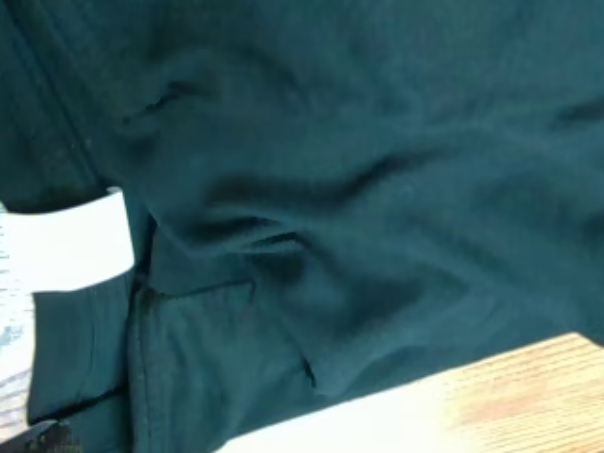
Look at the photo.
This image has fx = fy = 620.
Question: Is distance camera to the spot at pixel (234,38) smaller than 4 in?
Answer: no

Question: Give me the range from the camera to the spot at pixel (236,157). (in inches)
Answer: 7.7

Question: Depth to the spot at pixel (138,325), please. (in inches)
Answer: 8.7

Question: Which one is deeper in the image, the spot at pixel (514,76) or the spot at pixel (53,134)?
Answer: spot at pixel (514,76)

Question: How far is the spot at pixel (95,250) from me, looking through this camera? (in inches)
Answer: 7.8

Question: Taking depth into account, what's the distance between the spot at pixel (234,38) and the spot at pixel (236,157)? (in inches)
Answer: 1.5

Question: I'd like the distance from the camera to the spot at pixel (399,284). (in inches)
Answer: 9.6

